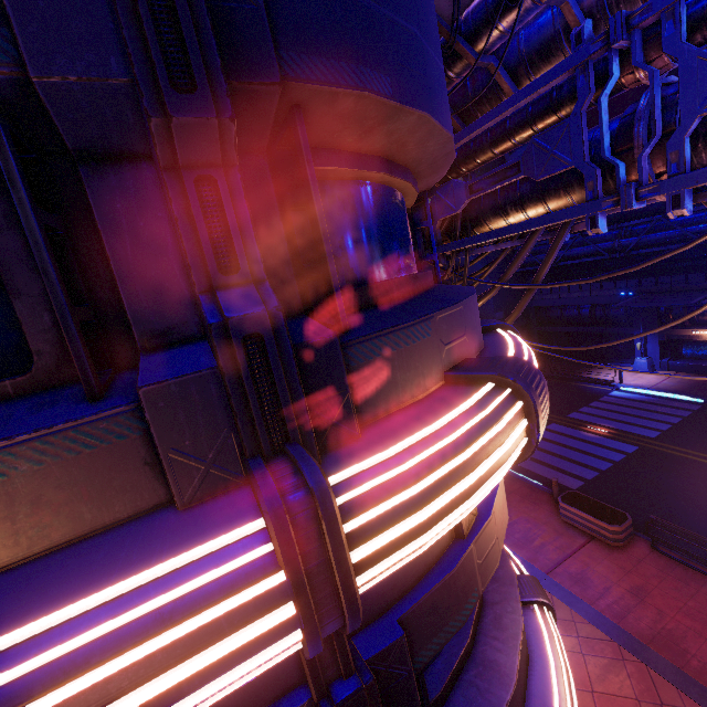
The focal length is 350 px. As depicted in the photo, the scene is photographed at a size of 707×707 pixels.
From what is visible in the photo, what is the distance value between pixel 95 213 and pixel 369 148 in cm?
229

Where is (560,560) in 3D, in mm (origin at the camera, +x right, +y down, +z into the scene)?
(7022, 7022, 11984)

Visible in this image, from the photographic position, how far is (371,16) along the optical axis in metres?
2.60

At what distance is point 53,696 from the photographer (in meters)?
1.25

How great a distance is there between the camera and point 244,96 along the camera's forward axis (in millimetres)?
2066

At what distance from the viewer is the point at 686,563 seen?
10875mm

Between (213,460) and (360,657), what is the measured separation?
199cm

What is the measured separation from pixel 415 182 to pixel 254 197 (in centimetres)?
274

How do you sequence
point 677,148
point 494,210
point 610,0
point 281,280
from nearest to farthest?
point 281,280
point 677,148
point 610,0
point 494,210

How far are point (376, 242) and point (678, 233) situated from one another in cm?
2674

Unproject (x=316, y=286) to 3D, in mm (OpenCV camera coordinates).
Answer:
(-304, -549, 2904)

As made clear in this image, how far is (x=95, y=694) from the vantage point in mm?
1307

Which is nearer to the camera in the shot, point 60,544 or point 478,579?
point 60,544

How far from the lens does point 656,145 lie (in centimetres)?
508

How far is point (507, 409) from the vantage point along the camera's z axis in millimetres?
2689

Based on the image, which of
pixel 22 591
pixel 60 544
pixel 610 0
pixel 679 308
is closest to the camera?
pixel 22 591

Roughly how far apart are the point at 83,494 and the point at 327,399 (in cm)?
145

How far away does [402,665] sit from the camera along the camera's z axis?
282cm

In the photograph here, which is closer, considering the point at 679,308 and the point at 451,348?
the point at 451,348

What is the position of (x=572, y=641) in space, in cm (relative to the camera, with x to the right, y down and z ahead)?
(590, 775, 952)

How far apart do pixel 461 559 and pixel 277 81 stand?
13.4 ft

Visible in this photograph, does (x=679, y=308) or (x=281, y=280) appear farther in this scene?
(x=679, y=308)

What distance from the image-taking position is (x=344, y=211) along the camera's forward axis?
11.2 feet
